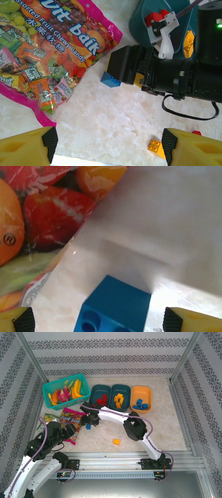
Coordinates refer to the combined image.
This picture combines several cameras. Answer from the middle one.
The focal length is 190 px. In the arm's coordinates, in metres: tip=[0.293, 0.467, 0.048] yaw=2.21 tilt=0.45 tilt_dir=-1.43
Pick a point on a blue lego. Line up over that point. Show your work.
Blue lego: pixel (110, 322)
Where the gripper would land: (99, 316)
Gap right in the picture ≈ 0.006 m
Gap up in the picture ≈ -0.001 m
Picture right, in the arm's axes = (cos(yaw), sin(yaw)) = (cos(2.21), sin(2.21)) = (-0.597, 0.803)
Picture up, in the arm's axes = (-sin(yaw), cos(yaw)) = (-0.803, -0.597)
Move = gap right × picture right + gap up × picture up = 0.006 × (-0.597, 0.803) + (-0.001) × (-0.803, -0.597) = (-0.003, 0.005) m
Goal = tip + move = (0.293, 0.467) + (-0.003, 0.005) = (0.290, 0.472) m
Distance to move = √((-0.003)² + 0.005²) = 0.006 m
Lined up before the move (within 0.02 m)? 0.006 < 0.02, so yes
